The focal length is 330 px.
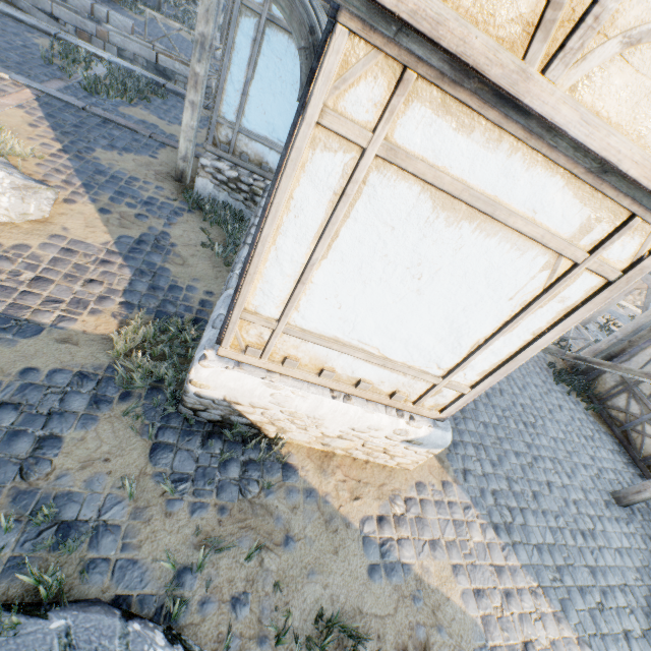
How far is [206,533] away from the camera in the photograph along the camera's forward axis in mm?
3232

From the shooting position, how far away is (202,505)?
3379 mm

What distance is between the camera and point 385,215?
7.97 ft

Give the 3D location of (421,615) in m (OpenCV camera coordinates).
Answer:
(1.05, 3.19, 3.57)

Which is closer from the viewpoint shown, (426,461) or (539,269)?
(539,269)

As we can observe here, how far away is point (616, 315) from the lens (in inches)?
667

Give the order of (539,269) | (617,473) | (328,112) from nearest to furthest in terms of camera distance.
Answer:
(328,112), (539,269), (617,473)

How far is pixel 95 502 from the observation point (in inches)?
119

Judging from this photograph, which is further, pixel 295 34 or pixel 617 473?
pixel 617 473

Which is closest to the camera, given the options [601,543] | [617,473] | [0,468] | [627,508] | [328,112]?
[328,112]

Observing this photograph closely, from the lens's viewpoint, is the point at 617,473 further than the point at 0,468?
Yes

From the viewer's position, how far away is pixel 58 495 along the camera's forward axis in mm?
2945

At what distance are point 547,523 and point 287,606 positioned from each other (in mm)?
4537

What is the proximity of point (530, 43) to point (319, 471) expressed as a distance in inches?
169

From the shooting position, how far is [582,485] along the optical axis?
20.7 feet

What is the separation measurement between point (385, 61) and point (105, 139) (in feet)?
25.9

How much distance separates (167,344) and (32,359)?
4.45 feet

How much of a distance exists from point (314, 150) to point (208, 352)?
2.27m

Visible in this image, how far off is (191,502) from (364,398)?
2165 mm

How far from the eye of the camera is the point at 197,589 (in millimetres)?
2930

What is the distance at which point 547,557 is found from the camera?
4.81 meters

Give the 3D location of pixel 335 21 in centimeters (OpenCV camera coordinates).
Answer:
(5, -160, 171)

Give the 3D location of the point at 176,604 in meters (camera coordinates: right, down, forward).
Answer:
(-1.22, 2.29, 2.67)
